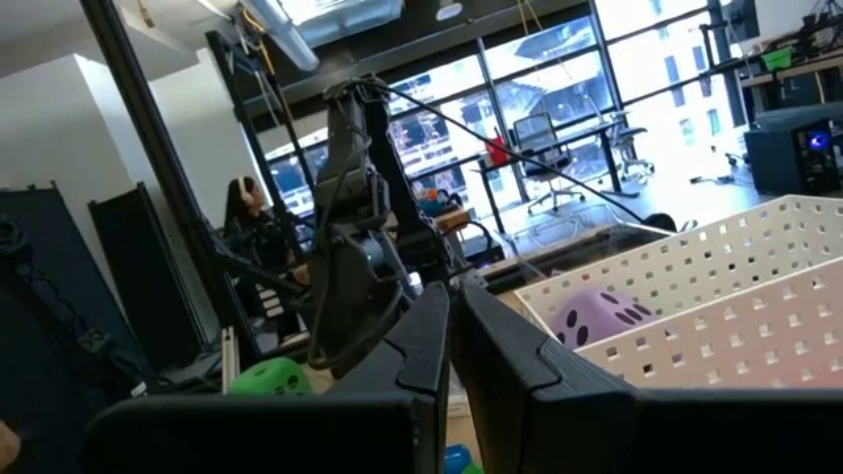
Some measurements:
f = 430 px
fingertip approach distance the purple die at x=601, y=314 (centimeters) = 21
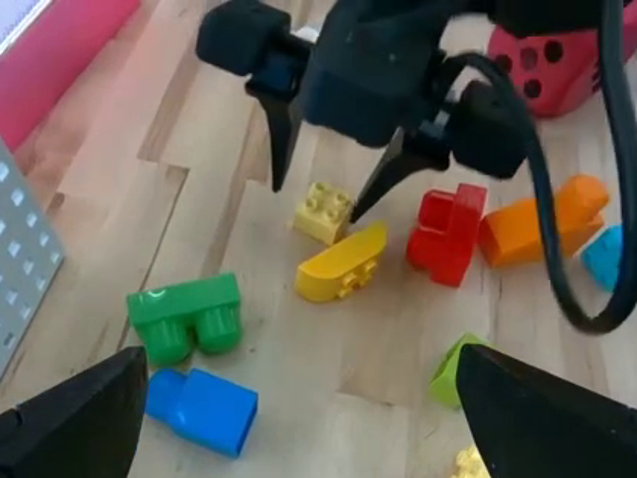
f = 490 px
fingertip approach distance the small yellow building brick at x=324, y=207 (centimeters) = 23
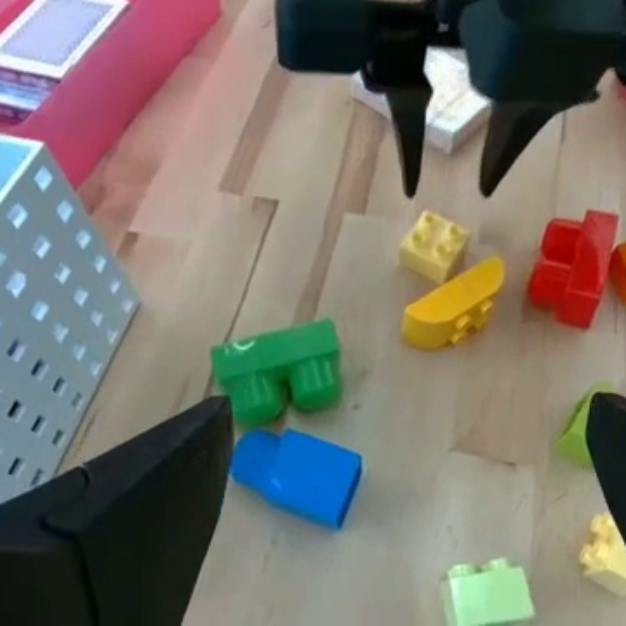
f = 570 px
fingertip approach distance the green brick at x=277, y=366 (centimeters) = 16
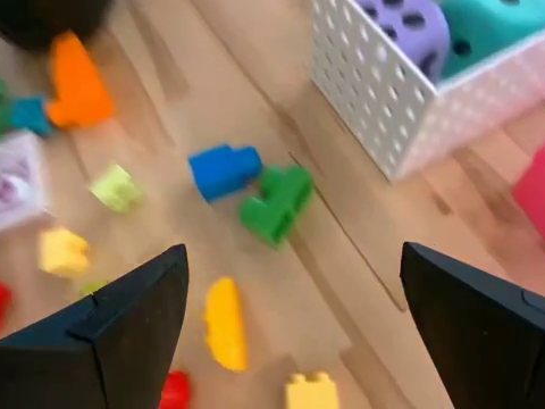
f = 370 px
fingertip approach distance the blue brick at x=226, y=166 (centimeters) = 21
